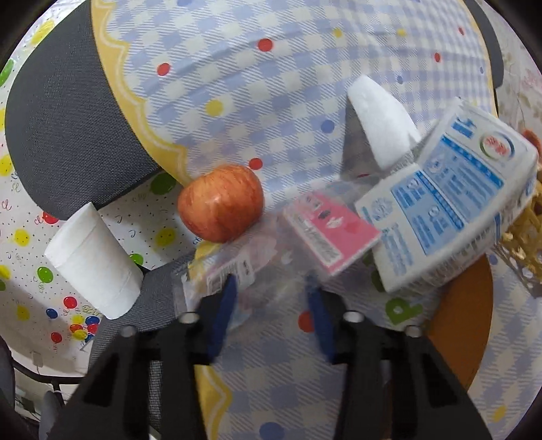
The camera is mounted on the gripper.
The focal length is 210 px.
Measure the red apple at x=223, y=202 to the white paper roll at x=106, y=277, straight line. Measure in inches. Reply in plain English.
Straight-line distance, the red apple at x=223, y=202 to the white paper roll at x=106, y=277: 5.3 in.
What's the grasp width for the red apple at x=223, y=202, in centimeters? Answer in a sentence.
To fit around the red apple at x=223, y=202, the fingers should spread 7.7 cm.
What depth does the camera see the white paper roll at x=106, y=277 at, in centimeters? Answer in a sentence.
Along the camera's viewing axis, the white paper roll at x=106, y=277 is 14.7 cm out.
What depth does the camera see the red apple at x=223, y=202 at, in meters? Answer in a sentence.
The red apple at x=223, y=202 lies at roughly 0.164 m from the camera.
